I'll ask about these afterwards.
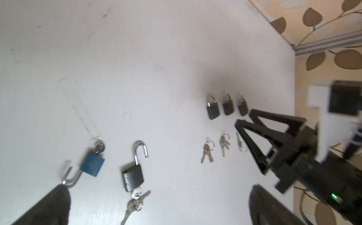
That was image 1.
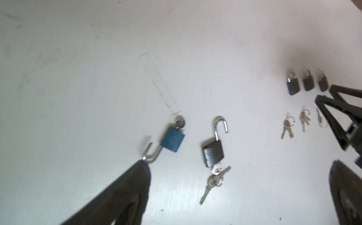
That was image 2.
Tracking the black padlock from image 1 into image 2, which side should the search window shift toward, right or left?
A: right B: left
A
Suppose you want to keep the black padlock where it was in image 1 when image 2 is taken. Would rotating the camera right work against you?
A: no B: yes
A
